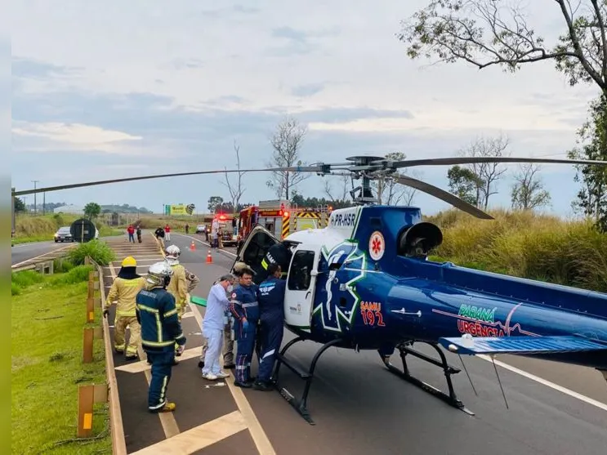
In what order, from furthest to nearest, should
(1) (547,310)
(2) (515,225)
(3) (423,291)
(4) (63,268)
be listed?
(4) (63,268)
(2) (515,225)
(3) (423,291)
(1) (547,310)

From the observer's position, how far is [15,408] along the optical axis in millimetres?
7033

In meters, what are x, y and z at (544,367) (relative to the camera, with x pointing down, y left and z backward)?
(2.49, -4.30, -8.61)

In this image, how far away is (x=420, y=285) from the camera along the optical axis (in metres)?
5.76

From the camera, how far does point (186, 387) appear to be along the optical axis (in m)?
7.49

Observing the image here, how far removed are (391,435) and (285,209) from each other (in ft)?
62.2

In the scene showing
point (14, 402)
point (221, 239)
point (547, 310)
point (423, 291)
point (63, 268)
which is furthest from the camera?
point (221, 239)

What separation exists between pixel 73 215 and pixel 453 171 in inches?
1160

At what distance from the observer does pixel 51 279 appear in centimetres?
1876

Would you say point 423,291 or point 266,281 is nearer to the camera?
point 423,291

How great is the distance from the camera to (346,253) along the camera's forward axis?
6664mm

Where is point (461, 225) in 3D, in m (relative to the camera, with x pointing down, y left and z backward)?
(-0.10, -6.73, -20.54)

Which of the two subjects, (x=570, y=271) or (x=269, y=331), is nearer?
(x=269, y=331)

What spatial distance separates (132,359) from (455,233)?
14.2 meters

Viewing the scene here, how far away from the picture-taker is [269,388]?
737 centimetres

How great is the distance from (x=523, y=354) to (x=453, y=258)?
15794mm

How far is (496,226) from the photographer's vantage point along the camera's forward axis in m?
18.2

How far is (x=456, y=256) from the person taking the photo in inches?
736

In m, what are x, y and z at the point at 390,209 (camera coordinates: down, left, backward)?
(-0.24, -1.15, -6.39)

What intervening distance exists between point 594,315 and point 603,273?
30.9 ft

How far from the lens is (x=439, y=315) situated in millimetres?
5229

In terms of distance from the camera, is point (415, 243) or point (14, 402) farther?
point (14, 402)

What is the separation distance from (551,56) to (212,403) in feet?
47.3
